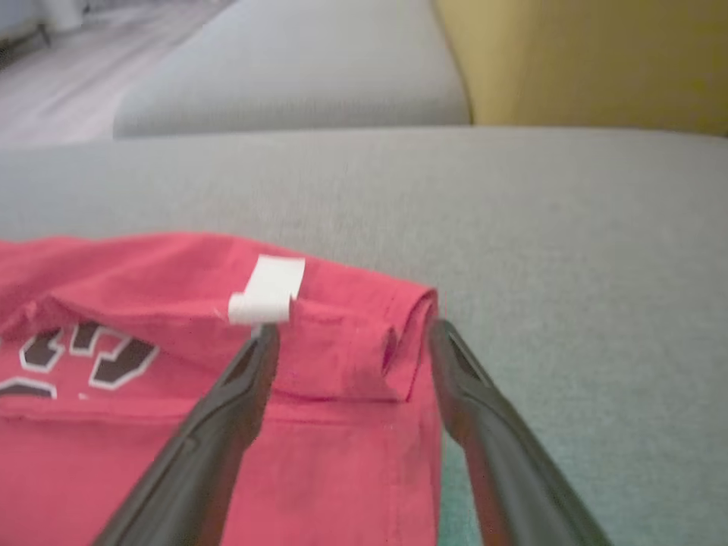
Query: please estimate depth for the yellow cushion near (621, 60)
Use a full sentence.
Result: Relative to the camera, the yellow cushion near (621, 60) sits at a depth of 431 mm.
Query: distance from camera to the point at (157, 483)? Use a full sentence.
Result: From where the picture was taken, the point at (157, 483) is about 57 mm away.
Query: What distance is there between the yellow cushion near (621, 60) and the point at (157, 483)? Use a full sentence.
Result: distance from the yellow cushion near (621, 60) to the point at (157, 483) is roughly 560 mm
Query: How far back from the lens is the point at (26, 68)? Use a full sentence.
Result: Looking through the camera, the point at (26, 68) is about 2066 mm away.
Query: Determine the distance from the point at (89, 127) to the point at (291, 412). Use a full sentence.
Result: The vector from the point at (89, 127) to the point at (291, 412) has a length of 1702 mm.
